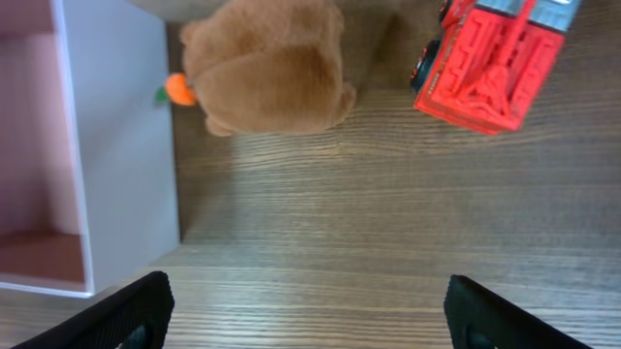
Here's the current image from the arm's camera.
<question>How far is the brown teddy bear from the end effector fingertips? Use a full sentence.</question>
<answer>The brown teddy bear is located 10.9 cm from the end effector's fingertips.</answer>
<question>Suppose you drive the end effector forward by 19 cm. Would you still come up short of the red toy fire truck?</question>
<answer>no</answer>
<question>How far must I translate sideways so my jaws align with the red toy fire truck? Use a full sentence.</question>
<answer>Laterally, the red toy fire truck lies away from the gripper tips by 8.5 cm right.</answer>
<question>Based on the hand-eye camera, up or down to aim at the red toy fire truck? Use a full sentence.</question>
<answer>As shown by the wrist cam, the gripper reaches the red toy fire truck in aim by moving up.</answer>
